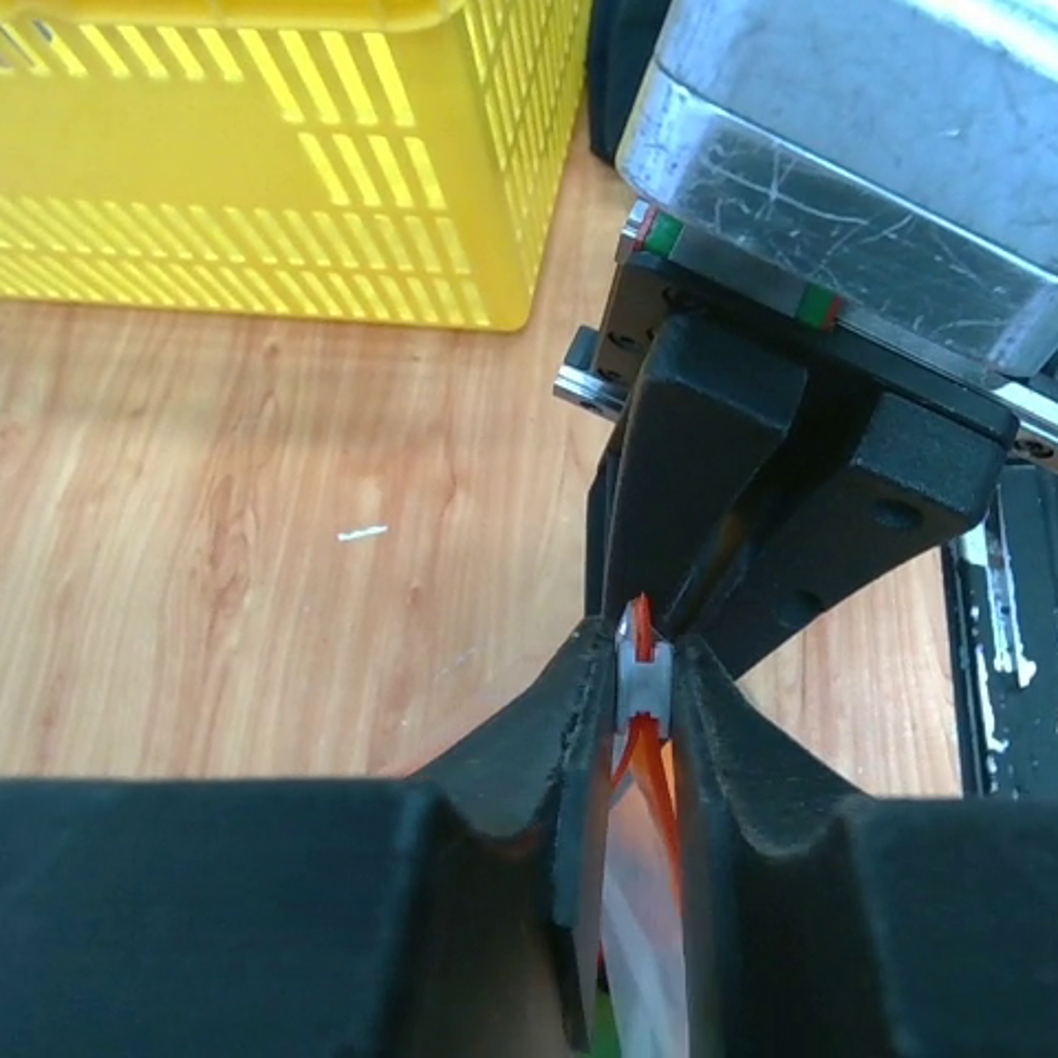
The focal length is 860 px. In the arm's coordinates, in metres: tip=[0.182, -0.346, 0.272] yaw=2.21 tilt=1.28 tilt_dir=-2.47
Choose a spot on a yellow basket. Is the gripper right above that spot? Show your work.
Yellow basket: at (340, 159)
Where the gripper would land: (713, 806)
Error right in the image: about -0.142 m
Error up in the image: about 0.234 m
Image right, in the arm's axes = (cos(yaw), sin(yaw)) = (cos(2.21), sin(2.21)) = (-0.597, 0.803)
Image up, in the arm's axes = (-sin(yaw), cos(yaw)) = (-0.803, -0.597)
Move = error right * image right + error up * image up = -0.142 * (-0.597, 0.803) + 0.234 * (-0.803, -0.597) = (-0.103, -0.254) m
New position = tip + move = (0.182, -0.346) + (-0.103, -0.254) = (0.079, -0.600) m
Distance to move = sqrt((-0.103)^2 + (-0.254)^2) = 0.274 m
Lined up (within 0.02 m)? 0.274 >= 0.02, so no
